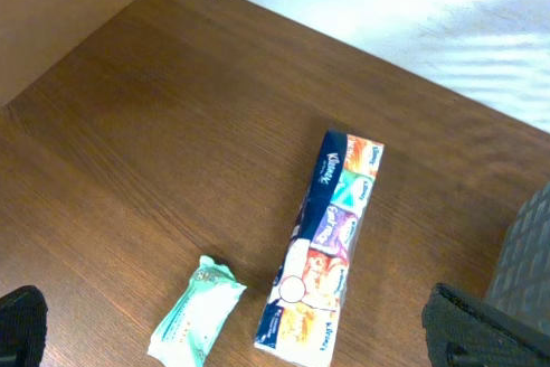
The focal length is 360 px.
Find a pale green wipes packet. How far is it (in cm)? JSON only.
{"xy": [195, 332], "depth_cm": 37.6}
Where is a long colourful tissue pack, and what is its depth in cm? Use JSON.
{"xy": [325, 250], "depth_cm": 38.1}
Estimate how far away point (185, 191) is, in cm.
48.5
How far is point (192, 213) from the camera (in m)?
0.470
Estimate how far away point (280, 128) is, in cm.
53.0
